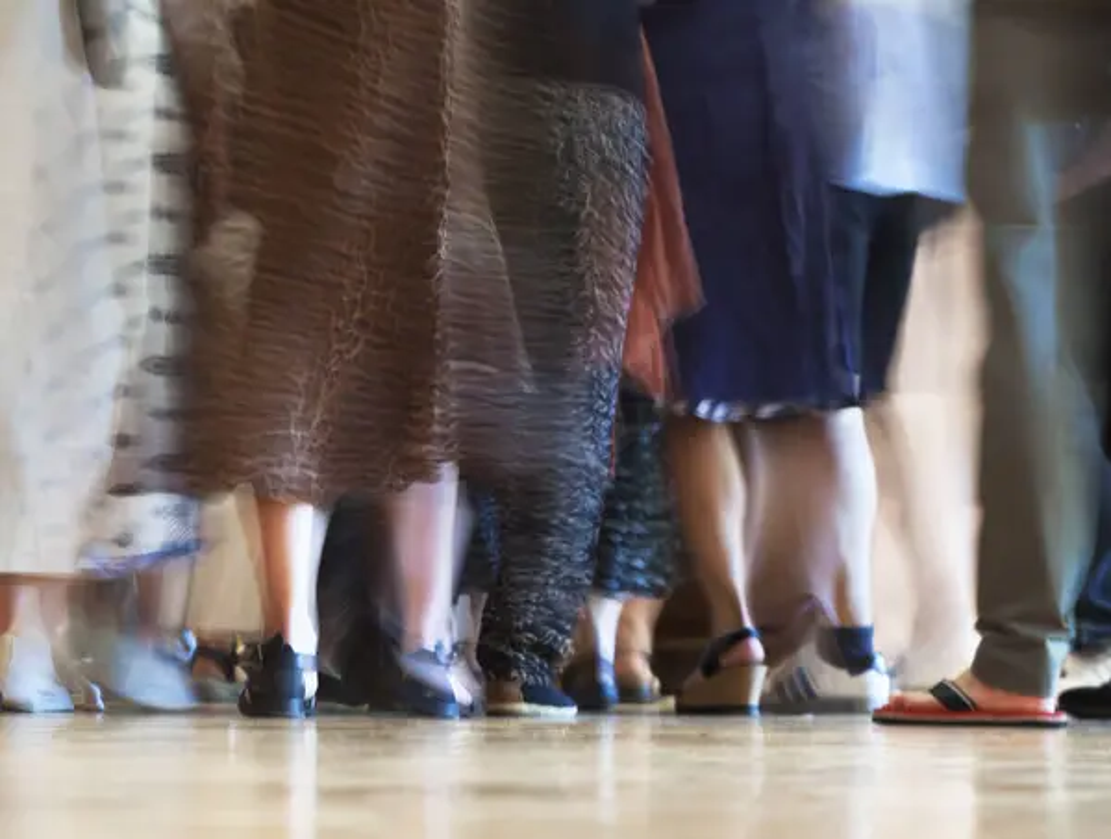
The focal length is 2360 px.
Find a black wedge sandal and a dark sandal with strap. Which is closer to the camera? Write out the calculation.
Black wedge sandal: at (724, 680), depth ≈ 369.0 cm
Dark sandal with strap: at (960, 712), depth ≈ 310.4 cm
Compare the depths: 310.4 < 369.0
Closer to the camera: dark sandal with strap
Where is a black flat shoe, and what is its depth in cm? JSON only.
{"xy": [278, 684], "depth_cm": 333.0}
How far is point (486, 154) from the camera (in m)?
3.519
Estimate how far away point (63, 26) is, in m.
3.804
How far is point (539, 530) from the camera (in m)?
3.530
